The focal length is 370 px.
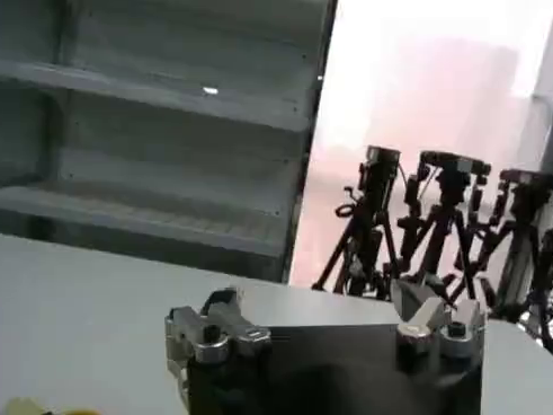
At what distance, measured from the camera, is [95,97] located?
4.673 feet

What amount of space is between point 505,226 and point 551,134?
635mm

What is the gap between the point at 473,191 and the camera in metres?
1.258

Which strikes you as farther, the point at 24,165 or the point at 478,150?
the point at 478,150

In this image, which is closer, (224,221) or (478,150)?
(224,221)

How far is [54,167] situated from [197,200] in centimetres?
53.5

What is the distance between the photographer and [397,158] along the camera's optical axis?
1.043 m

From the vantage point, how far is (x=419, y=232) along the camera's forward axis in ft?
3.887

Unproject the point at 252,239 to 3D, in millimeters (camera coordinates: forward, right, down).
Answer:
(1099, -66, 94)

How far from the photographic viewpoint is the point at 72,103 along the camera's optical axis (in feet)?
4.707

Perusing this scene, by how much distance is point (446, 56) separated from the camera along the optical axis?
1.522m

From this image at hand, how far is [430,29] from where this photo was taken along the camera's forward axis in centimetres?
150.9

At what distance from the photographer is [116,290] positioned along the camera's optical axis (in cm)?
52.2

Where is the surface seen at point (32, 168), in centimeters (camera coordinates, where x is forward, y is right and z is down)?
(137.3, -84.2, -13.3)

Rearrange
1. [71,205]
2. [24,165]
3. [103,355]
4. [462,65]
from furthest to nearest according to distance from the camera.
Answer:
[462,65] > [24,165] > [71,205] > [103,355]

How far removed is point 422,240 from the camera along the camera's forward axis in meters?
1.213

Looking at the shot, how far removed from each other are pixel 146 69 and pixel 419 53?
3.554 ft

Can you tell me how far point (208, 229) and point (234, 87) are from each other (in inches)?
22.83

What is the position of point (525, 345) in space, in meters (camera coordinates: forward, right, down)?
(0.530, 0.382, 0.212)

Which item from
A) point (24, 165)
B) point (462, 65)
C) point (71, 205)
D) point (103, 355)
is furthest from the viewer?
point (462, 65)

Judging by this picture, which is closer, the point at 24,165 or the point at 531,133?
the point at 24,165

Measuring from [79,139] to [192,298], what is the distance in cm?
116.3

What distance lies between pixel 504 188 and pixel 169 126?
1258mm
